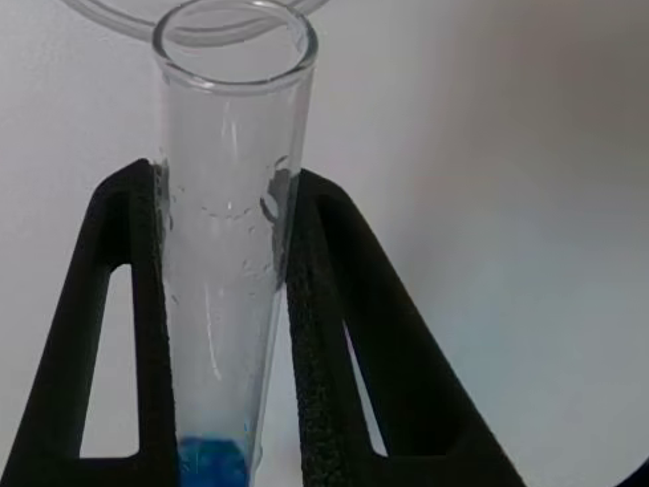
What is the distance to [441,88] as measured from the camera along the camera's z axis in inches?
8.70

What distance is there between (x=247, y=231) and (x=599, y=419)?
177mm

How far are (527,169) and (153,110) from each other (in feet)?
0.317

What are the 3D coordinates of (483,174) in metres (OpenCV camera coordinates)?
(0.039, -0.018, 0.231)

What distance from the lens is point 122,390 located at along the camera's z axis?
0.259 meters

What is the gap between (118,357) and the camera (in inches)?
9.99

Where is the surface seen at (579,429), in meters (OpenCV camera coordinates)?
(0.070, 0.053, 0.264)

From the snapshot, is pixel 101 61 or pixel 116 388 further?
pixel 116 388

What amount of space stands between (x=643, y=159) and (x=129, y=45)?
0.131 m

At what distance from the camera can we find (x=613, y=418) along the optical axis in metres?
0.261

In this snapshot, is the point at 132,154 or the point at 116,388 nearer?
the point at 132,154

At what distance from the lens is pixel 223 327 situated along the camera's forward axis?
126 mm

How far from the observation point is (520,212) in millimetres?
235

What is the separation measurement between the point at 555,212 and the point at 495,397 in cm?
5.8

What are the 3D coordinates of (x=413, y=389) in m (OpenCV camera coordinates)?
(0.009, 0.016, 0.096)

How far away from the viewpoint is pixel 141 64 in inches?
8.55

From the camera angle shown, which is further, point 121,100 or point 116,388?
point 116,388

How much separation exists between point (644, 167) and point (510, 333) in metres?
0.055

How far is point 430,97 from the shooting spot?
22.2 centimetres

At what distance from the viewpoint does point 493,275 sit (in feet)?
0.795

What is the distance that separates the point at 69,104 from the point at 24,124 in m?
0.014
